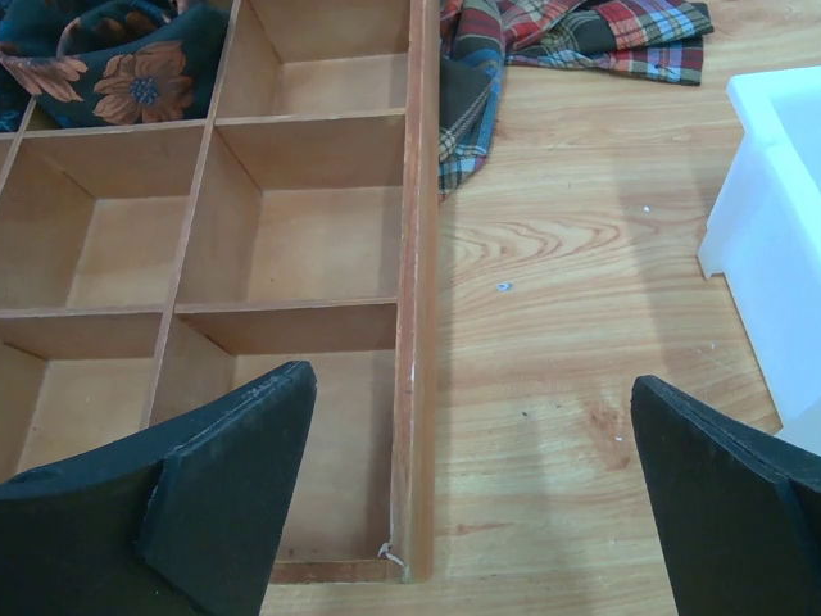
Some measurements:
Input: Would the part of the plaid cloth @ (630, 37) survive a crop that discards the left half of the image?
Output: Yes.
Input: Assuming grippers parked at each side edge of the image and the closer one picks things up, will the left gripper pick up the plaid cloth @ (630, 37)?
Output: No.
